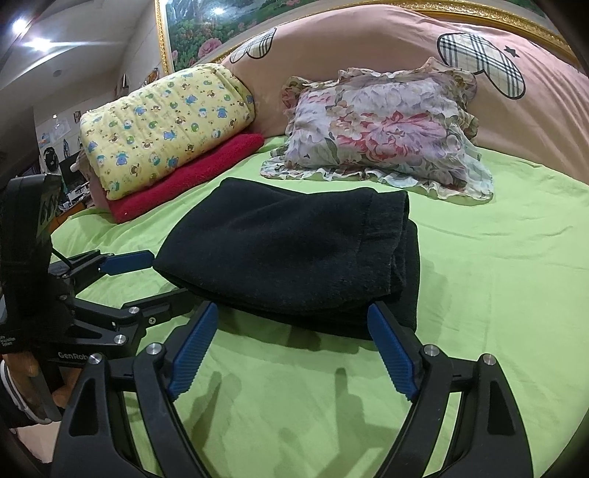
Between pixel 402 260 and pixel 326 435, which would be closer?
pixel 326 435

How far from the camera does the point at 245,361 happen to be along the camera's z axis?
156 mm

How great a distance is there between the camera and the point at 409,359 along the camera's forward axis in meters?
0.068

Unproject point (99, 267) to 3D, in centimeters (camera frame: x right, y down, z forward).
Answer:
(-15.9, 2.1, 13.7)

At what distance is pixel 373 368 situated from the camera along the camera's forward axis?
0.445 feet

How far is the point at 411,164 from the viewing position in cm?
31.0

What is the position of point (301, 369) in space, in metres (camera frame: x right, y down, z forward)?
(0.007, 0.092, 0.146)

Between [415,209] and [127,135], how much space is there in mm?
612

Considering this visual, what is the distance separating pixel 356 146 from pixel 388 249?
0.271m

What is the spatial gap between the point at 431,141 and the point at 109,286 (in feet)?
1.608

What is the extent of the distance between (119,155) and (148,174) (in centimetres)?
9.0

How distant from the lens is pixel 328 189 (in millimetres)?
350

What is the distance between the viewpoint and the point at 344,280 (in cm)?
13.9

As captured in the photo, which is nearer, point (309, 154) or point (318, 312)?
point (318, 312)

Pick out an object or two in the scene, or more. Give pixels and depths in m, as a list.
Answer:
- pants (295, 253): 0.167 m

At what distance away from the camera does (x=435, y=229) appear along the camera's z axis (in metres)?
0.234

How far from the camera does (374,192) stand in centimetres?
17.5

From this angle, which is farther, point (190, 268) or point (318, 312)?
point (190, 268)
